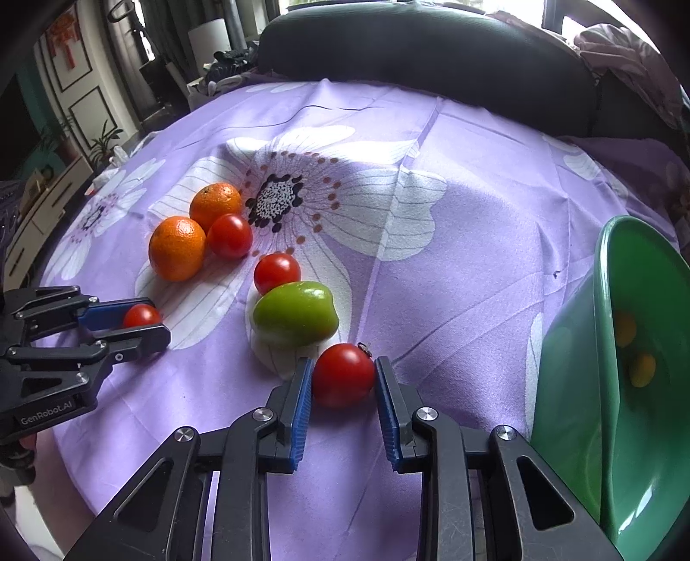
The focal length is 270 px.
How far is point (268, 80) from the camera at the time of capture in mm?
440

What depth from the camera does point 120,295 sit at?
0.14m

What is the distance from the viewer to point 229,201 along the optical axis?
0.17 metres

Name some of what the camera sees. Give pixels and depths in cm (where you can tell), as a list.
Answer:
- green bowl (612,388)
- purple flowered cloth (453,281): 12.4 cm

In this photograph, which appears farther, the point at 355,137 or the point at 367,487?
the point at 355,137

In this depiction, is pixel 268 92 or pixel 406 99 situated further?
pixel 268 92

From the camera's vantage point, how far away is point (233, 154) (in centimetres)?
20.3

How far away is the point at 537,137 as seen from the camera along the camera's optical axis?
25.9cm

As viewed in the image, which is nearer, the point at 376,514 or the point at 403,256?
the point at 376,514

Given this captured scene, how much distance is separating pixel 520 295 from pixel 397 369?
69 mm

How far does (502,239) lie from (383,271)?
7.3 cm

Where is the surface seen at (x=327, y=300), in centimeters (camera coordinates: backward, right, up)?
(-12.2, -0.7, -0.2)

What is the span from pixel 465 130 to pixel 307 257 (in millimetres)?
261

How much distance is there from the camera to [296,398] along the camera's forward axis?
0.09 metres

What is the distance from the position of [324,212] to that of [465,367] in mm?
128

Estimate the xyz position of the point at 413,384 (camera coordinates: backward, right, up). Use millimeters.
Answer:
(-108, 30, -38)

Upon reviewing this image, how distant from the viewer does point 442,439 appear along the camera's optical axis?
65 millimetres

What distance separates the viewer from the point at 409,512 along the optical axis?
78 mm
